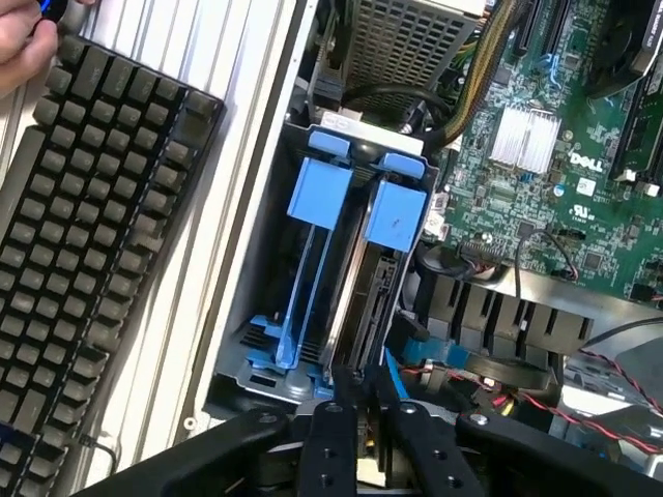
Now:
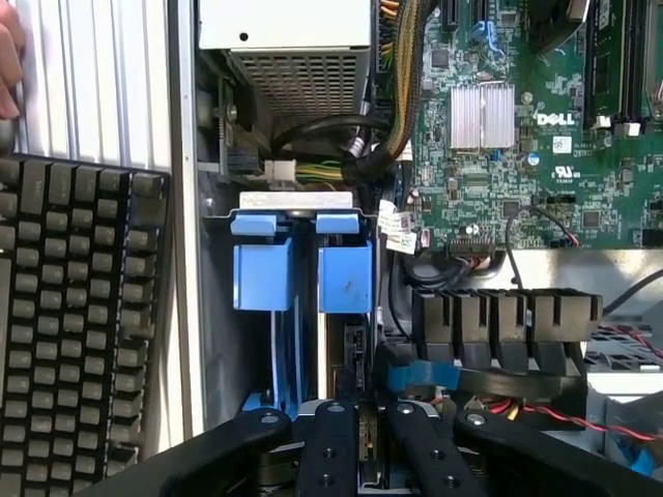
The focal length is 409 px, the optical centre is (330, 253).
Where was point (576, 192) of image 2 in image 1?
[586, 232]
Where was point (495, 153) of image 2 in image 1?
[526, 176]
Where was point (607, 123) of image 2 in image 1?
[632, 178]
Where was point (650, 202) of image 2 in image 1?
[646, 261]
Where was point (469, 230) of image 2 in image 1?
[485, 237]
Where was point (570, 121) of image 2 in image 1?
[598, 168]
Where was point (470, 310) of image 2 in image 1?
[476, 299]
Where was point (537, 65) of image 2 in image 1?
[584, 110]
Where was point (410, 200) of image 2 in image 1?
[441, 193]
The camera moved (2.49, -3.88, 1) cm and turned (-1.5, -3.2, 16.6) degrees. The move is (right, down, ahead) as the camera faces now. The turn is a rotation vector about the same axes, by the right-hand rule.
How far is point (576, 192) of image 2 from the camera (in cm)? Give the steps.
Match in image 1: (586, 232)
Lens distortion: small
With the camera's turn undone = (586, 232) rotated by (1.5, 3.2, -16.6) degrees = (601, 142)
Shift in y = 142 - 192 = -50 px
Pixels from centre = 142 - 253 = -111 px
Depth = (focal length * move down - pixels from centre * move ahead) / shift = (409 * (-3.88) - (-111) * 1) / (-50) = (-1586.92 - (-111)) / (-50) = -1475.92 / (-50) = 29.5 cm
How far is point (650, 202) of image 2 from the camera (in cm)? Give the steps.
Match in image 1: (646, 261)
Lens distortion: small
With the camera's turn undone = (646, 261) rotated by (1.5, 3.2, -16.6) degrees = (672, 152)
Shift in y = 152 - 202 = -50 px
Pixels from centre = 152 - 253 = -101 px
Depth = (focal length * move down - pixels from centre * move ahead) / shift = (409 * (-3.88) - (-101) * 1) / (-50) = (-1586.92 - (-101)) / (-50) = -1485.92 / (-50) = 29.7 cm
